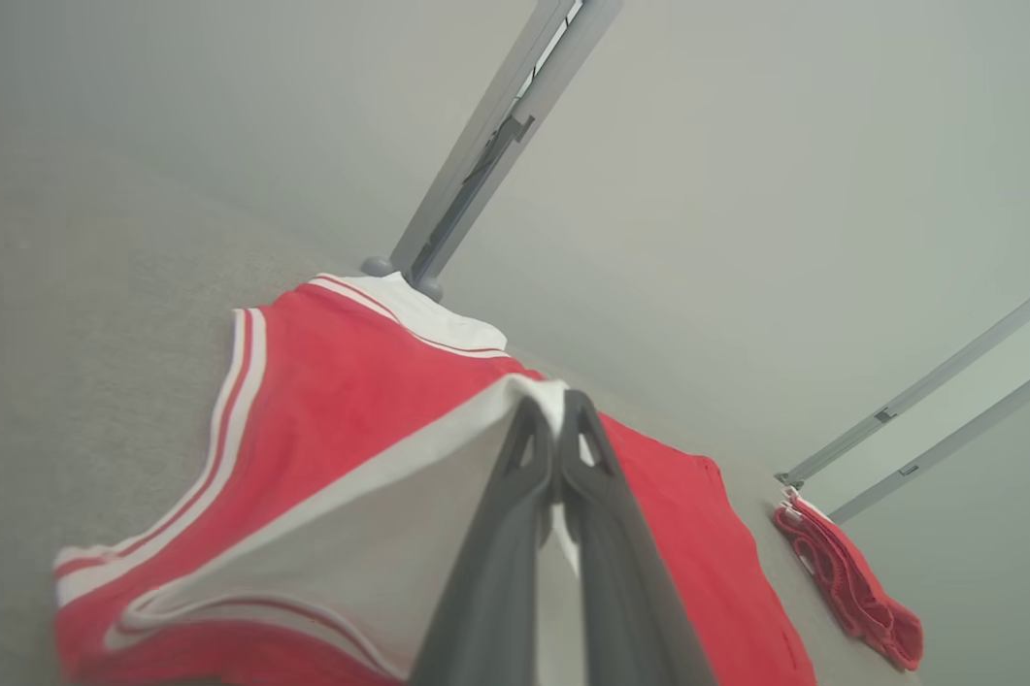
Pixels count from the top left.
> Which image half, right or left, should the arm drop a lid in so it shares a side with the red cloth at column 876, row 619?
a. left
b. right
b.
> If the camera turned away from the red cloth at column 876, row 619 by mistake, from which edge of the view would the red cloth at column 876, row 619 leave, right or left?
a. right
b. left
a.
